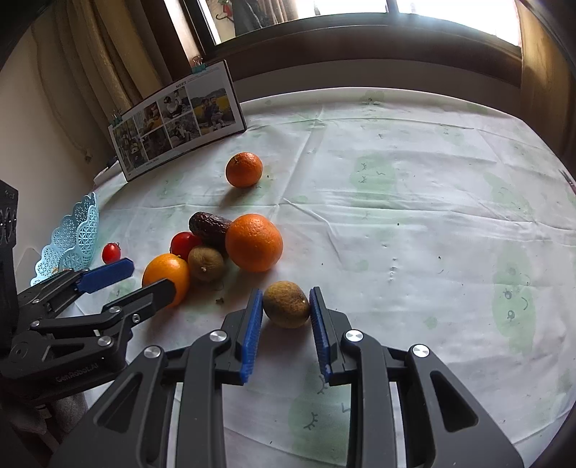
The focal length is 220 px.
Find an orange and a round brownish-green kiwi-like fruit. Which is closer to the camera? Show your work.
Orange: pixel (255, 244), depth ≈ 13.4 cm
Round brownish-green kiwi-like fruit: pixel (284, 302), depth ≈ 11.0 cm
Depths: 11.0 < 13.4
Answer: round brownish-green kiwi-like fruit
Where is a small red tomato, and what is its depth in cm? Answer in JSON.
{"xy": [111, 252], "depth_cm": 20.1}
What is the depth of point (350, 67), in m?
0.480
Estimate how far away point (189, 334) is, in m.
0.133
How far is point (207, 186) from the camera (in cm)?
25.2
